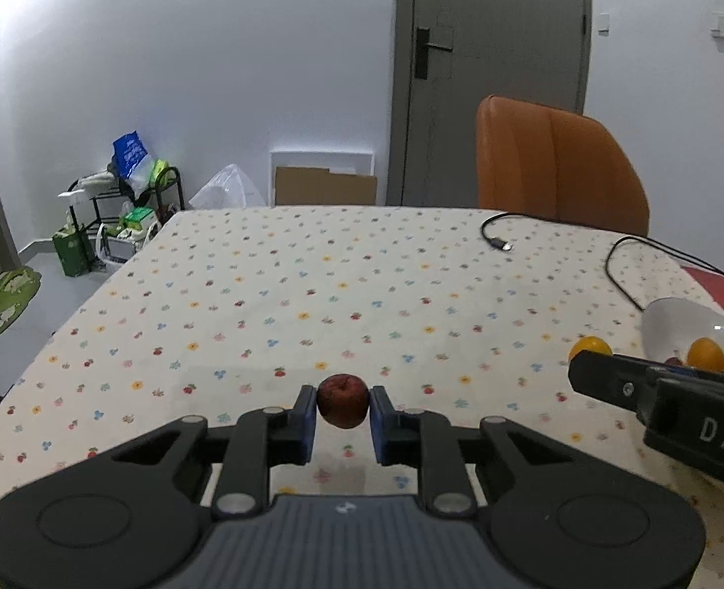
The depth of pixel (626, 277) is 34.2 cm.
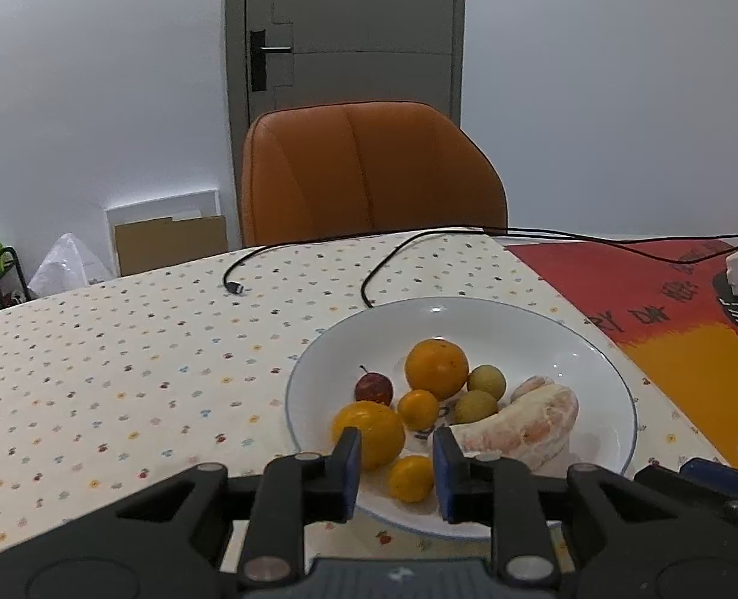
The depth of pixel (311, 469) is 10.1 cm.
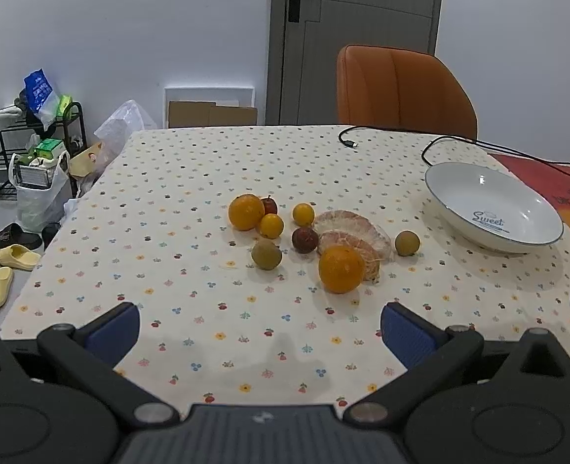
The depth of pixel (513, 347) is 8.3 cm.
